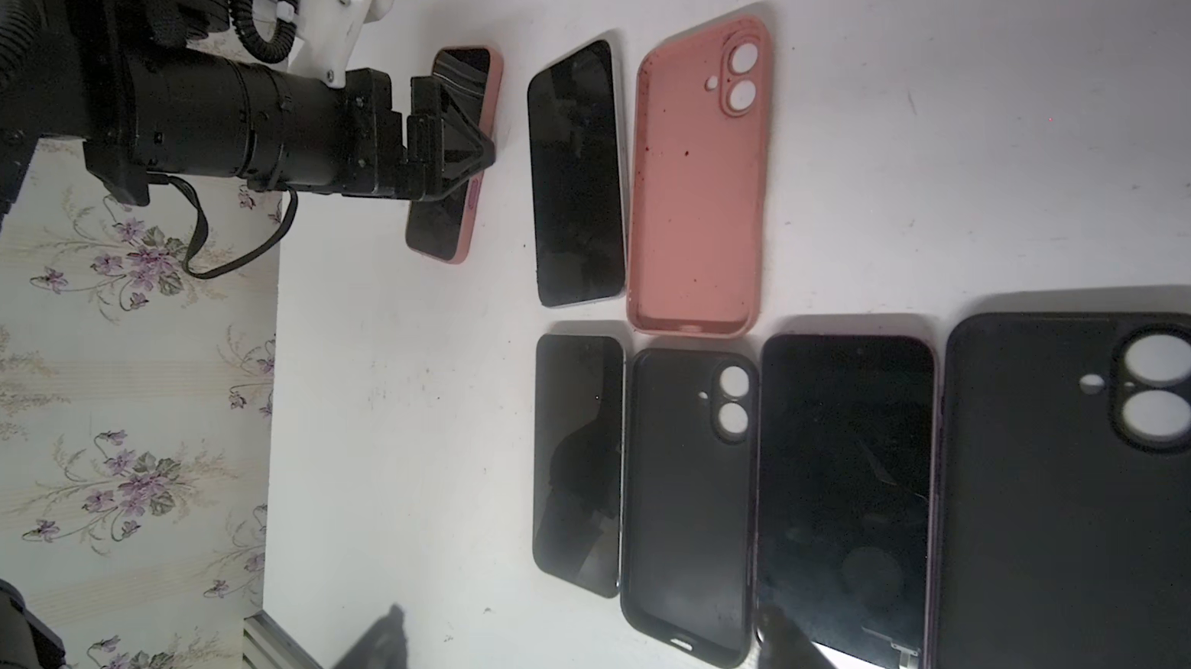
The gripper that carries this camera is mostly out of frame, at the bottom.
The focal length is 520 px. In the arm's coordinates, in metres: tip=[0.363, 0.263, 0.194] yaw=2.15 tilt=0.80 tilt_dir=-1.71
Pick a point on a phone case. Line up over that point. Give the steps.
Phone case: pixel (697, 141)
Spot straight below the gripper: (817, 480)
Offset right in the image ≈ -0.061 m
Offset up in the image ≈ 0.164 m
Image right, in the arm's axes = (cos(yaw), sin(yaw)) = (cos(2.15), sin(2.15)) = (-0.547, 0.837)
Image up, in the arm's axes = (-sin(yaw), cos(yaw)) = (-0.837, -0.547)
Move = offset right * image right + offset up * image up = -0.061 * (-0.547, 0.837) + 0.164 * (-0.837, -0.547) = (-0.104, -0.141) m
Goal = tip + move = (0.363, 0.263) + (-0.104, -0.141) = (0.259, 0.122) m
Length of the move = sqrt((-0.104)^2 + (-0.141)^2) = 0.175 m
Lined up before the move (within 0.02 m)? 0.175 >= 0.02, so no
